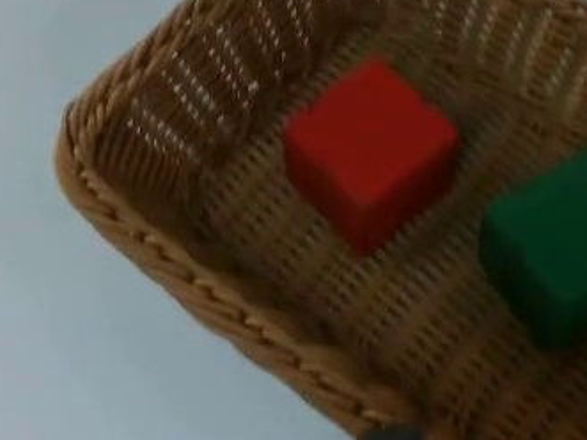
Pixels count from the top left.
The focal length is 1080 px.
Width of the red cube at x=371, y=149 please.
Close to 63 mm.
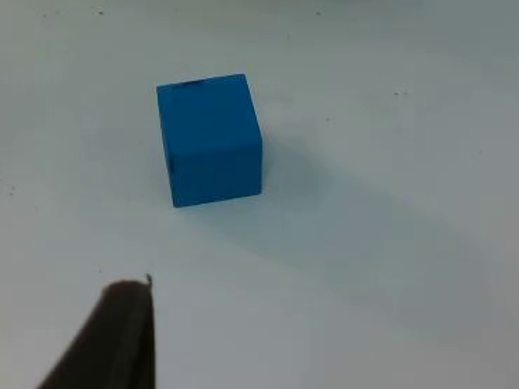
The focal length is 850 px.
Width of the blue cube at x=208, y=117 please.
Close to 50 mm.
